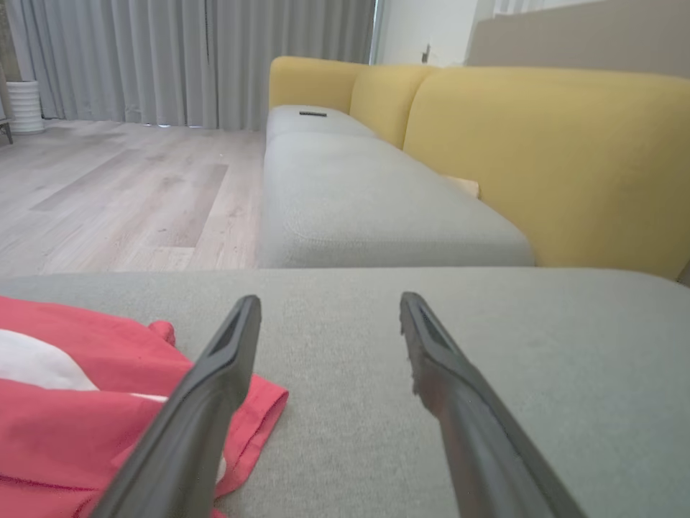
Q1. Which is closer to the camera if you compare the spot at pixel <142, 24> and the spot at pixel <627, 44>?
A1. Of the spot at pixel <142, 24> and the spot at pixel <627, 44>, the camera is closer to the spot at pixel <627, 44>.

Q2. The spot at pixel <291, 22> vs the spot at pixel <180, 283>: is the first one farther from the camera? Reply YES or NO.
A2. YES

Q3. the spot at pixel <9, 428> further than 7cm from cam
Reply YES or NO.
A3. YES

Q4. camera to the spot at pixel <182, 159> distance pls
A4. The spot at pixel <182, 159> lies at roughly 229.9cm from the camera.

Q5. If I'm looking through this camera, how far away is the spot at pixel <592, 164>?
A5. The z-distance from the camera to the spot at pixel <592, 164> is 70.0cm.

